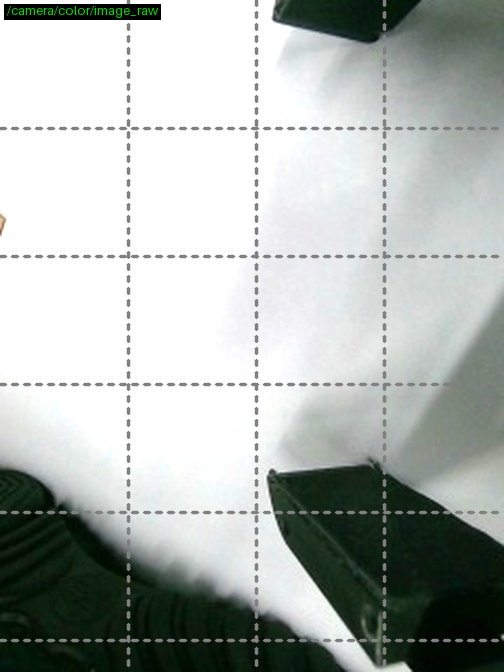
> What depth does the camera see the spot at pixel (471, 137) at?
3.5 inches
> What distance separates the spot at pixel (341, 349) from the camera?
4.1 inches
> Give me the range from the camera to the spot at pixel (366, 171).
3.9 inches
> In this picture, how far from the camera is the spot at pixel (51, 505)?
5.7 inches
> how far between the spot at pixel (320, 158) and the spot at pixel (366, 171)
0.4 inches
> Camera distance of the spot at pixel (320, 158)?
4.0 inches
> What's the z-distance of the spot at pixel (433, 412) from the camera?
3.8 inches
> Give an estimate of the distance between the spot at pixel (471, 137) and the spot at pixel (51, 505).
6.0 inches
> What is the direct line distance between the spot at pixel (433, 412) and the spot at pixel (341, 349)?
0.9 inches
